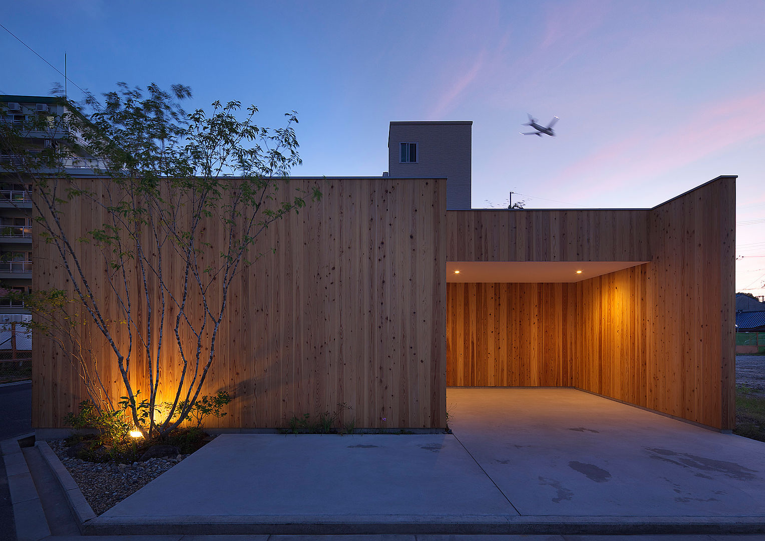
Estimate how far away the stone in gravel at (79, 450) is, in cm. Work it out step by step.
Opposite edges: (67, 455), (89, 445)
Real size: about 28.2 cm
Apparent size = sqrt((89 - 67)^2 + (455 - 445)^2) = 24 px
Focal length: about 370 px
Depth = focal length * real size / apparent size = 370 * 28.2 / 24 = 434.8 cm
